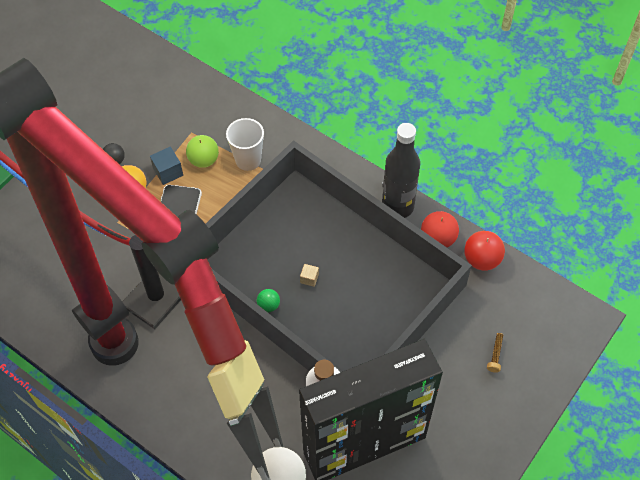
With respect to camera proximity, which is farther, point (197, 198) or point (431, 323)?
point (197, 198)

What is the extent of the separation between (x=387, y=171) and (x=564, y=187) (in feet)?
4.015

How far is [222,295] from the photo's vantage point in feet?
3.823

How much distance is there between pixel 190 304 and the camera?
115.0 cm

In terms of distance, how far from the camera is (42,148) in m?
1.061

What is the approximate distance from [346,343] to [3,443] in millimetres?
1152

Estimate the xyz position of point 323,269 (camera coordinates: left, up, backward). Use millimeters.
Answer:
(-6, -52, -1747)

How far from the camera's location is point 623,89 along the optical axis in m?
2.949

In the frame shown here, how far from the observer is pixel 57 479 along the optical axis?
237.3 centimetres

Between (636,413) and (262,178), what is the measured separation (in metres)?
1.241

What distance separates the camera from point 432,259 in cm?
172.5

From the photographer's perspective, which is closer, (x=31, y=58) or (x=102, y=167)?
(x=102, y=167)

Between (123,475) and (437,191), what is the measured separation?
58.27 inches

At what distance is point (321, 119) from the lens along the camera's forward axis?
2902mm

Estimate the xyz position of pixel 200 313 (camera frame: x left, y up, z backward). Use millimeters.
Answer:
(139, -85, -1146)

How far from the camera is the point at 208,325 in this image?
1.149m

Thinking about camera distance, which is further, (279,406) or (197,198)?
(197,198)
